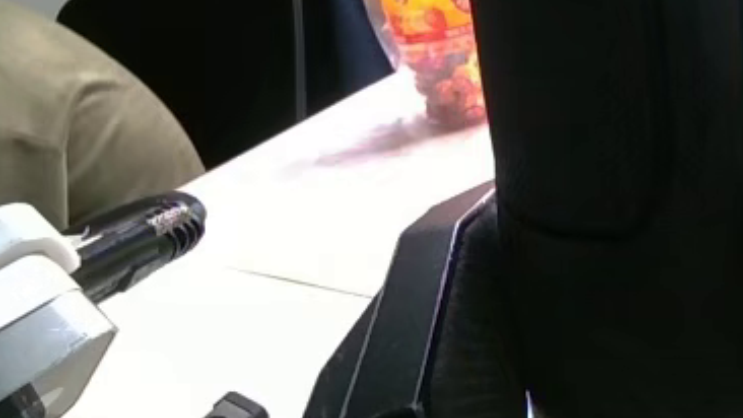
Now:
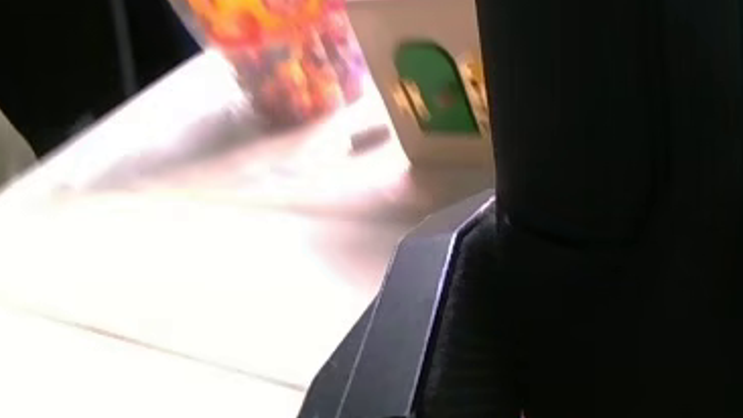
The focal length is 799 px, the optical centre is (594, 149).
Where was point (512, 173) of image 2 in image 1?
on the gripper
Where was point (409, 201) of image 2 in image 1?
hidden
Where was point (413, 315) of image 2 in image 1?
on the gripper
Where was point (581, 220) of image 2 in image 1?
on the gripper
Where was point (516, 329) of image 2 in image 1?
on the gripper
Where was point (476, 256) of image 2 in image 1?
on the gripper
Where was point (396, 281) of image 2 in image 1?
on the gripper
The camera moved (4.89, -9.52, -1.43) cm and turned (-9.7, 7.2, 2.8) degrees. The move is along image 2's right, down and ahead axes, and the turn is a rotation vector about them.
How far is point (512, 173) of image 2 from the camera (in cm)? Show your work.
In image 1: it moves with the camera, so can't triangulate
Estimated depth ~ 7.7 cm
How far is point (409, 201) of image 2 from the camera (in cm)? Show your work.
In image 1: hidden, so can't triangulate
Estimated depth ~ 47.5 cm
